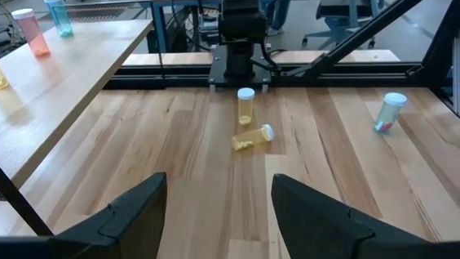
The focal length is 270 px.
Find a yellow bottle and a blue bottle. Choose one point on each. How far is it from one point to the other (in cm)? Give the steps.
Yellow bottle: pixel (258, 136), depth ≈ 41.1 cm
Blue bottle: pixel (58, 19), depth ≈ 43.2 cm
Gap in the image plane ≈ 37.8 cm
Depth gap = 43.2 - 41.1 = 2.1 cm
Straight-line distance = sqrt(gap in the image plane^2 + depth gap^2) = sqrt(37.8^2 + 2.1^2) = 37.9 cm
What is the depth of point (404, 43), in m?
2.404
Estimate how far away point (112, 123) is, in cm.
48.7
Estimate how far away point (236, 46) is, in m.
0.507
